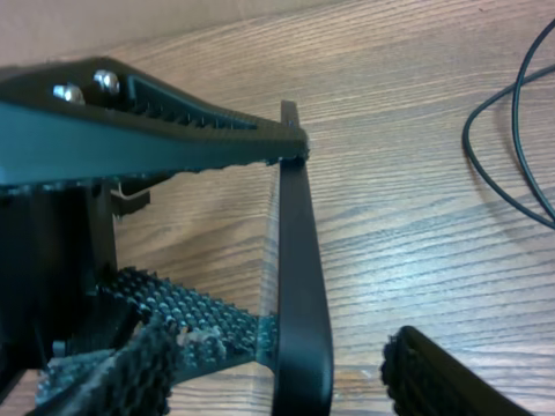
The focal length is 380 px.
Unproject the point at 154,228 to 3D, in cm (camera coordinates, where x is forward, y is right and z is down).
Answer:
(36.5, -11.8, 2.0)

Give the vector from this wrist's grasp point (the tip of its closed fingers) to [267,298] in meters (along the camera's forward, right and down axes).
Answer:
(0.219, -0.011, 0.041)

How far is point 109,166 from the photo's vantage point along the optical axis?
0.295 feet

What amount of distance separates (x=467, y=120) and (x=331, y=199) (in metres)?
0.143

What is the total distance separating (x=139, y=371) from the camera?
0.071 m

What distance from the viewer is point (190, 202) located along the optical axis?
0.367 m

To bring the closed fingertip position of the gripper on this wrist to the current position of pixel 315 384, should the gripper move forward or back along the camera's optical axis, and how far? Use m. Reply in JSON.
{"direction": "back", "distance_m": 0.031}

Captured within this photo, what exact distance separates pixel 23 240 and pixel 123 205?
82 mm

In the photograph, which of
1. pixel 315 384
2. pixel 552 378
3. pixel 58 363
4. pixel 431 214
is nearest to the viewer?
pixel 315 384

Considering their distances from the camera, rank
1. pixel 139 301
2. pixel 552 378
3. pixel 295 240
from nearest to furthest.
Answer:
pixel 295 240, pixel 139 301, pixel 552 378

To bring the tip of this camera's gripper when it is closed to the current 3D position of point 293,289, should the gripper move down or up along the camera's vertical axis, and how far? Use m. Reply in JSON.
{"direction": "up", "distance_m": 0.018}

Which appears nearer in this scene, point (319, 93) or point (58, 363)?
point (58, 363)

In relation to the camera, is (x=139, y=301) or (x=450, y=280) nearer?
(x=139, y=301)

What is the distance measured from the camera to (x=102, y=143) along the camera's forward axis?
8.8 cm

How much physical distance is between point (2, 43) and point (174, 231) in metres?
0.349

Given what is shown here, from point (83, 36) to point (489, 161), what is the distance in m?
0.475

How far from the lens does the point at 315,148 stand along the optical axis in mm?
358

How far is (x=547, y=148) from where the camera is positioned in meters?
0.307

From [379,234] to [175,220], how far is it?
0.191m

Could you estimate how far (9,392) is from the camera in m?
0.130

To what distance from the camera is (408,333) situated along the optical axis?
0.285ft

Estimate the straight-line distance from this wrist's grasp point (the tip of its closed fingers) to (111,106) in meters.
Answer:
0.088

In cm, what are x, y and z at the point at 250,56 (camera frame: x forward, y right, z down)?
(42.3, -3.0, -17.1)

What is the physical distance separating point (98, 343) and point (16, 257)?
0.048m

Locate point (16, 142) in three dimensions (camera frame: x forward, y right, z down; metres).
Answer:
(0.083, -0.057, -0.014)

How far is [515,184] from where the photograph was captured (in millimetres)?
302

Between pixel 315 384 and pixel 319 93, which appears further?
pixel 319 93
